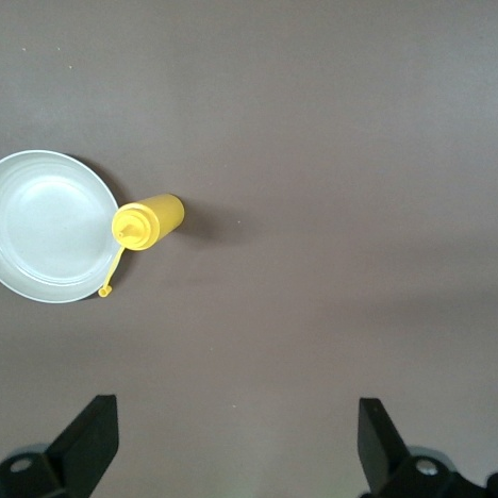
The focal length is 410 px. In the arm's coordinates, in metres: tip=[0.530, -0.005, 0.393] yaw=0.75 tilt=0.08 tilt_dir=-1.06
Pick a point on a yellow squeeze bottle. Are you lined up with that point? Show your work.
Yellow squeeze bottle: at (142, 222)
Spot straight below the gripper: (263, 245)
Error right in the image ≈ -0.111 m
Error up in the image ≈ 0.048 m
Image right, in the arm's axes = (cos(yaw), sin(yaw)) = (cos(0.75), sin(0.75)) = (0.732, 0.682)
Image up, in the arm's axes = (-sin(yaw), cos(yaw)) = (-0.682, 0.732)
Move = error right × image right + error up × image up = -0.111 × (0.732, 0.682) + 0.048 × (-0.682, 0.732) = (-0.114, -0.041) m
Goal = tip + move = (0.530, -0.005) + (-0.114, -0.041) = (0.416, -0.046) m
Length of the move = √((-0.114)² + (-0.041)²) = 0.121 m
Lined up (within 0.02 m)? 0.121 ≥ 0.02, so no
